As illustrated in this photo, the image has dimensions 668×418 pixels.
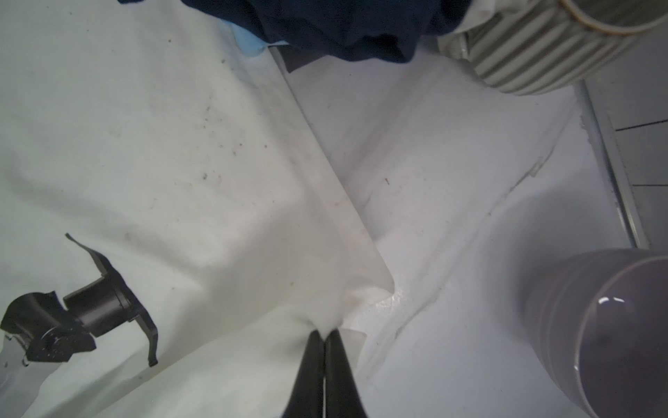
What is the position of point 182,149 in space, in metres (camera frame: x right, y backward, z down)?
(-0.113, -0.186, -0.042)

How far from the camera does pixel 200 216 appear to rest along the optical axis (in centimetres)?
18.7

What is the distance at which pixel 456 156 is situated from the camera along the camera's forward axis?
0.196 metres

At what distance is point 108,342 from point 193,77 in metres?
0.213

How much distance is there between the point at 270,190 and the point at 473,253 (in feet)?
0.591

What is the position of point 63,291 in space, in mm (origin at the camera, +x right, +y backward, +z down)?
(-210, -188, 64)

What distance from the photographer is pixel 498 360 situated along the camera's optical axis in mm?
209

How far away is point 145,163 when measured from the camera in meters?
0.185

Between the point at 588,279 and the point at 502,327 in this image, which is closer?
the point at 588,279

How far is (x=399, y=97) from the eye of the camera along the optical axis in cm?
19.1

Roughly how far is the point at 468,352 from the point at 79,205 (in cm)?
34.4

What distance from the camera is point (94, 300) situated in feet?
0.621

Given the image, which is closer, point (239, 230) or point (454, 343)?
point (239, 230)

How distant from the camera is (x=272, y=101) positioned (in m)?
0.187

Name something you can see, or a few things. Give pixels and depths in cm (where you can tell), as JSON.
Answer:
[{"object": "purple bowl", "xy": [596, 325]}, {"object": "navy t-shirt", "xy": [343, 29], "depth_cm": 12.0}, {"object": "ribbed grey-white bowl", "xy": [542, 47], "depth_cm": 13.6}]

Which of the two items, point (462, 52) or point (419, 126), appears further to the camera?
point (419, 126)

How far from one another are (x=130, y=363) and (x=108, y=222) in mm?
111

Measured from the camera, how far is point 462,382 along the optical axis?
20.8 cm
